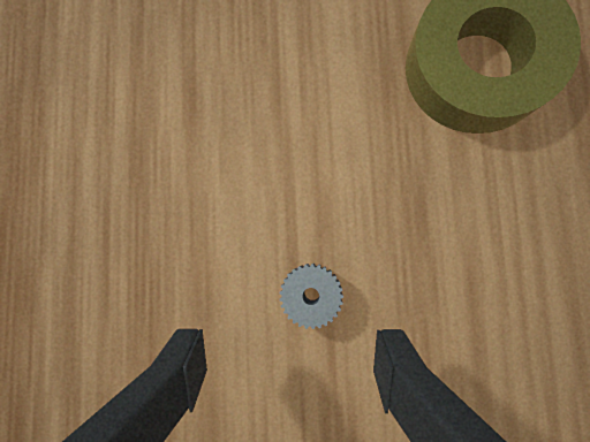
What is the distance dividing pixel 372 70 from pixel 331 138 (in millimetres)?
40

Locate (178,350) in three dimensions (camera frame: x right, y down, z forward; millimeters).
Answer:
(-37, 41, 105)

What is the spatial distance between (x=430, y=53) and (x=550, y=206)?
3.47 inches

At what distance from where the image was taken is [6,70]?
0.18 metres

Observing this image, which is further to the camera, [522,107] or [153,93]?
[153,93]

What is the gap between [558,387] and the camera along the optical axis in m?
0.14

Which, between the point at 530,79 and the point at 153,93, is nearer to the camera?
the point at 530,79

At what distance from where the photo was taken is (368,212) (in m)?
0.16

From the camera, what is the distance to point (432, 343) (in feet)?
0.49

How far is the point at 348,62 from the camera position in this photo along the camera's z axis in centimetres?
16.7

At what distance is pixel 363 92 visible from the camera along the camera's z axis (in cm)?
16.5

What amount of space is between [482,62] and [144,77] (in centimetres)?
17.2

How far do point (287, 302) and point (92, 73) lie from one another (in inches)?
6.35

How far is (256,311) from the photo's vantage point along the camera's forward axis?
15.9 centimetres

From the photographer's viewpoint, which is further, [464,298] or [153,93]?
[153,93]

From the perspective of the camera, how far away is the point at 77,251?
0.17 metres

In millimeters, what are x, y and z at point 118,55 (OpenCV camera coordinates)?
(-96, -90, 180)

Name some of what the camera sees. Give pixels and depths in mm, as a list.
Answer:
- gear [311,310]: 141 mm
